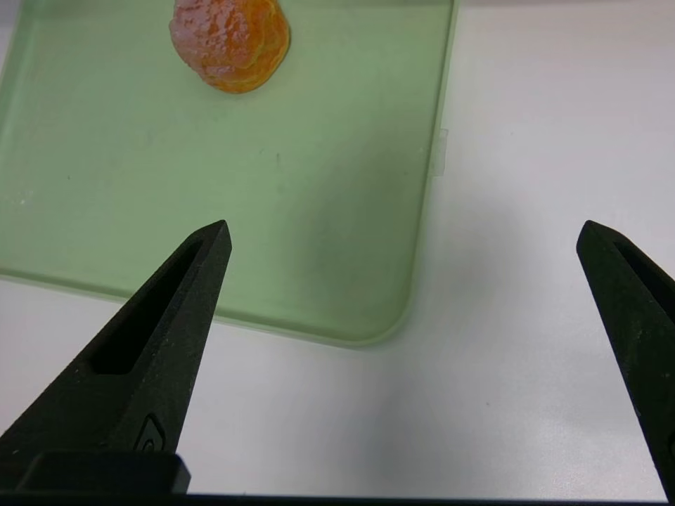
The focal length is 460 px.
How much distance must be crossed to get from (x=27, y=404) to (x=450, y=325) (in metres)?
0.32

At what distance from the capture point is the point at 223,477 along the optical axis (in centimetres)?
28.7

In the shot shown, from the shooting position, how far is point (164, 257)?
1.082 ft

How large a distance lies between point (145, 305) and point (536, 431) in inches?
8.63

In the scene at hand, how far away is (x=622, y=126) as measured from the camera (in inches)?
9.72

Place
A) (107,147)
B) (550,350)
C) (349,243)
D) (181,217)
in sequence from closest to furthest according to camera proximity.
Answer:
(550,350) < (349,243) < (181,217) < (107,147)

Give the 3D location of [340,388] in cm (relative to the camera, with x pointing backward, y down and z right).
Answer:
(-27.3, 8.1, 0.2)

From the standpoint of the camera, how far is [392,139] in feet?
0.95

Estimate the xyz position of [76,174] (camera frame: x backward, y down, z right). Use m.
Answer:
(-0.372, -0.062, -0.207)

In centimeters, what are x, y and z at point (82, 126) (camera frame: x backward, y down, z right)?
(-38.0, -10.3, -20.6)

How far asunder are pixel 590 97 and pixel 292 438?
26.8cm

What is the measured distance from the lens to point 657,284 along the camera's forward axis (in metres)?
0.09

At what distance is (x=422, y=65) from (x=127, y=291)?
25.7cm

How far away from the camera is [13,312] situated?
0.37 meters

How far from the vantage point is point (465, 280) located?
0.855ft

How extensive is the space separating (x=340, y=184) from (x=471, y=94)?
0.10 meters

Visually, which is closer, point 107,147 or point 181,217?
point 181,217

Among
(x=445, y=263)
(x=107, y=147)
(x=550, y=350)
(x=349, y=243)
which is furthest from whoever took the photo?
(x=107, y=147)

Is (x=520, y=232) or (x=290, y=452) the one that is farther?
(x=290, y=452)

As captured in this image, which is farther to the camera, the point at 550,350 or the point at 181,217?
the point at 181,217

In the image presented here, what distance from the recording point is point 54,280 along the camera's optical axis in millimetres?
360

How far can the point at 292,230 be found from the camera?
30.0cm

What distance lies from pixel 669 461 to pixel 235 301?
0.26 meters
